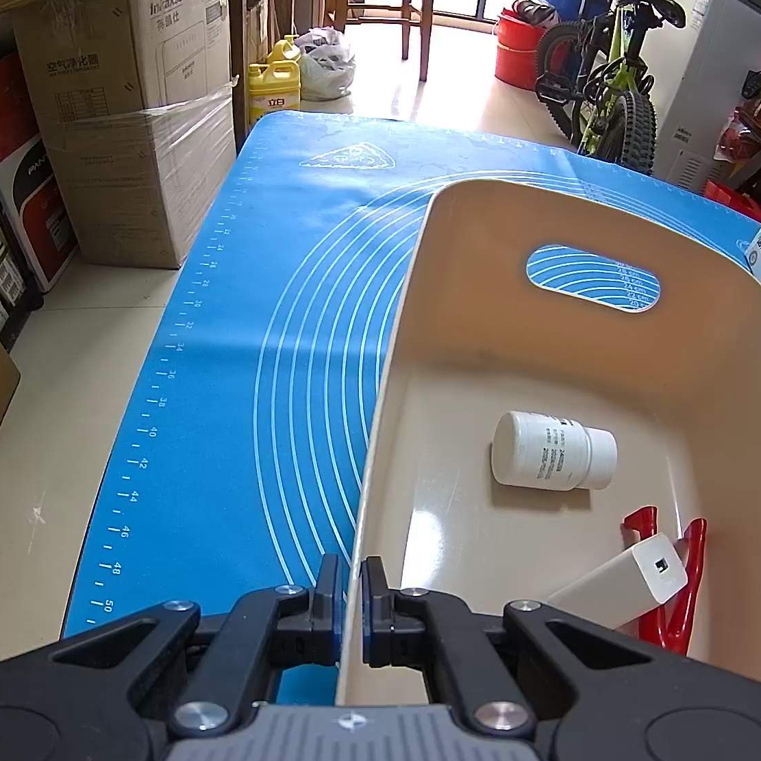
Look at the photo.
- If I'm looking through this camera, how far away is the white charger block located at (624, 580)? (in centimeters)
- 18.6 centimeters
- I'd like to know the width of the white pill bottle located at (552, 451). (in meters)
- 0.037 meters
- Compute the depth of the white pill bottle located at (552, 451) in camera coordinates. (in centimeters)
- 23.9 centimeters
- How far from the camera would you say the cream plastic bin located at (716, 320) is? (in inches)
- 9.2 inches
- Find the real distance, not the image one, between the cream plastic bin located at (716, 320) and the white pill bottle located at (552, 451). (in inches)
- 5.3 inches
